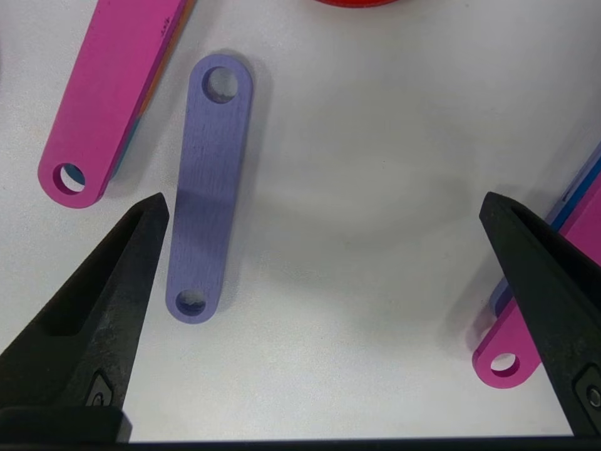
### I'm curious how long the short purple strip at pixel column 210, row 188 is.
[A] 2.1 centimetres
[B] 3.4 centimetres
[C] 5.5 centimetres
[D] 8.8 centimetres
[D] 8.8 centimetres

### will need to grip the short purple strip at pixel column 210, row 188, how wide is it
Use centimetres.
1.9 centimetres

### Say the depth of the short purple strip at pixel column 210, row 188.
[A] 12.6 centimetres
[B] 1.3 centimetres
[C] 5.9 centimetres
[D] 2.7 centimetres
[A] 12.6 centimetres

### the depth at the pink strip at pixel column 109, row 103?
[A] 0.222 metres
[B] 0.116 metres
[B] 0.116 metres

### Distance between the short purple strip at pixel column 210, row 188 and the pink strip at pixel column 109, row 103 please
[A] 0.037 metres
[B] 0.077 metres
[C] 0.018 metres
[A] 0.037 metres

